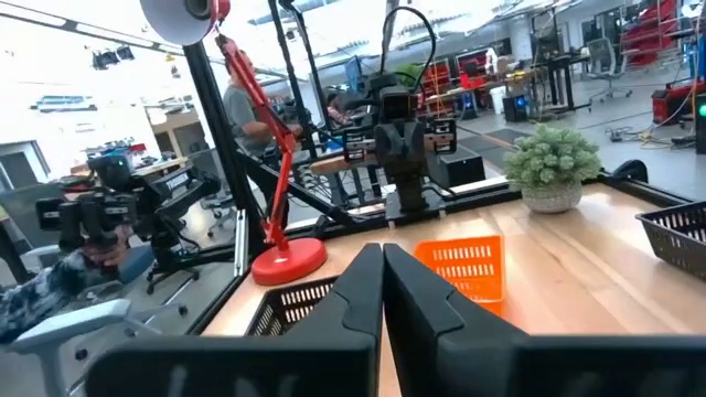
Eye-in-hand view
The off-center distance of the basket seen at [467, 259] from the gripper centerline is 15 cm right.
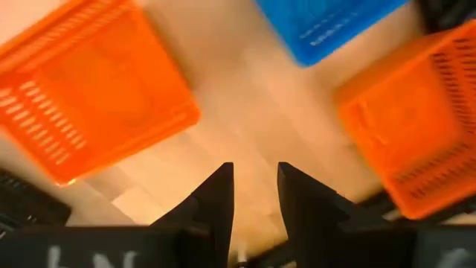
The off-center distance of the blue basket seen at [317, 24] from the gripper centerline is 6 cm right.
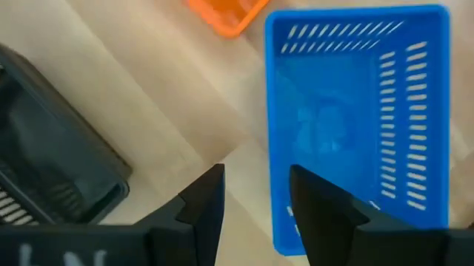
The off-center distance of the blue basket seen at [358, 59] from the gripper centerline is 9 cm right.
